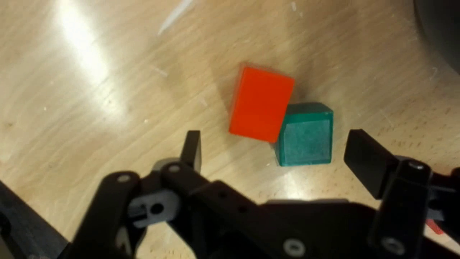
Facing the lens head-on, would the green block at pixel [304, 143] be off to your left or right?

left

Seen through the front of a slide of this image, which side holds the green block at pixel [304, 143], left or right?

right

